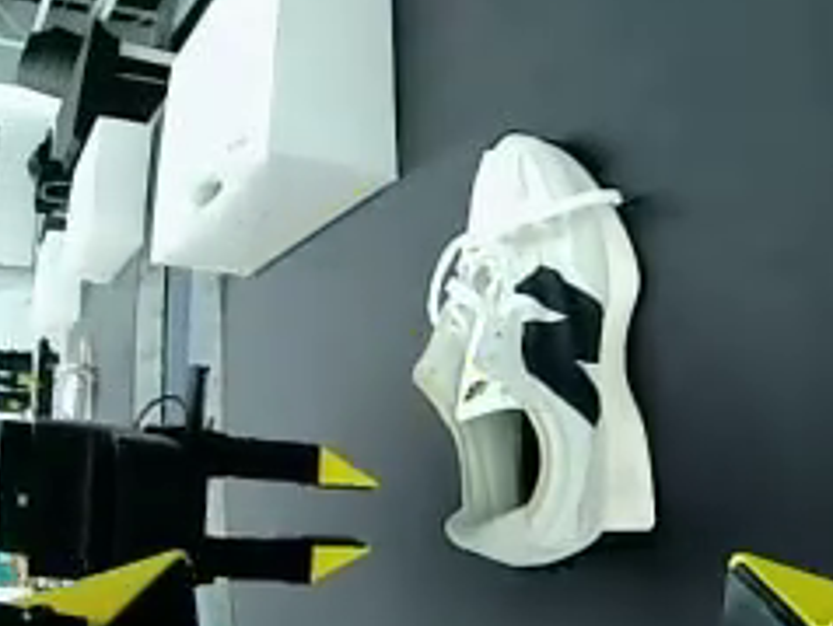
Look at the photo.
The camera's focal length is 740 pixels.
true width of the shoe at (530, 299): 0.129 m
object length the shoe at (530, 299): 0.279 m
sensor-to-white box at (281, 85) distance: 0.633 m
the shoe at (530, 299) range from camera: 0.443 m
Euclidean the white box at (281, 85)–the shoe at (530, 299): 0.340 m
